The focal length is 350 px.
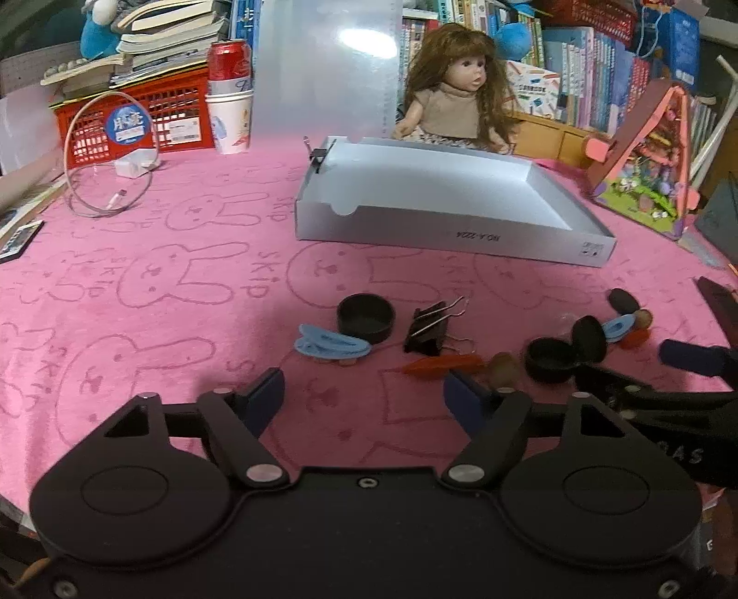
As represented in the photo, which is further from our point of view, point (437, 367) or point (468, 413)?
point (437, 367)

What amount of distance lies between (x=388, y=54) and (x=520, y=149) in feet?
0.990

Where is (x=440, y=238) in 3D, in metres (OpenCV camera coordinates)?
(0.059, -0.041, 0.272)

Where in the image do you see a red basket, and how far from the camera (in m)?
[139, 120], 0.463 m

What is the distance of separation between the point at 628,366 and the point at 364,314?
195mm

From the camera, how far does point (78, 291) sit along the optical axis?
20.5 centimetres

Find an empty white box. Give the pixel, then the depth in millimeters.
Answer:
(461, 244), 275 millimeters

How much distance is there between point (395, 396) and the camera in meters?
0.169

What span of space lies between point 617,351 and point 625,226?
1.020ft

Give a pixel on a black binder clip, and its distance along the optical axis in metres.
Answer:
(427,330), 0.191 metres

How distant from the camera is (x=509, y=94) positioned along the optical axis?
1.520ft

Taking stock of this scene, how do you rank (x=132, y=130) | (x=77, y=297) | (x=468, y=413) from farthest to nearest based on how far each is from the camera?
(x=132, y=130), (x=77, y=297), (x=468, y=413)

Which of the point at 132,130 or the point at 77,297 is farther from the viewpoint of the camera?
the point at 132,130

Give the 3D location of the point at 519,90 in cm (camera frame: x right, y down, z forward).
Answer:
(27.5, -36.2, 50.4)

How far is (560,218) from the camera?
1.211 ft

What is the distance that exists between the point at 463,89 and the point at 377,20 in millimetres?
175

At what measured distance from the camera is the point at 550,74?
1.571 ft

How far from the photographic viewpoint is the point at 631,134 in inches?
14.38

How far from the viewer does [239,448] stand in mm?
67

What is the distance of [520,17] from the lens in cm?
45.5
